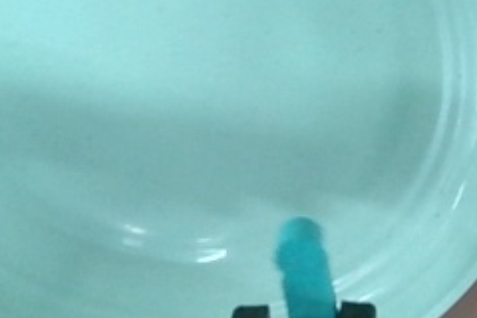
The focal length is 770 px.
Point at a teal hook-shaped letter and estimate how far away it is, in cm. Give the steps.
Location: (301, 291)
Edge pixels: (285, 299), (337, 301)
Size in the image = √((337 − 285)² + (301 − 299)²) = 52 px
True size ≈ 1.0 cm
Depth = focal length × true size / size in the image = 770 × 1.0 / 52 = 14.8 cm
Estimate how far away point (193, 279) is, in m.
0.236
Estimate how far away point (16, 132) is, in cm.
21.7
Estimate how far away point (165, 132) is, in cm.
21.5
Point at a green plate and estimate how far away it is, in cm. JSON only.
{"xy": [68, 12], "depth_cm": 20.0}
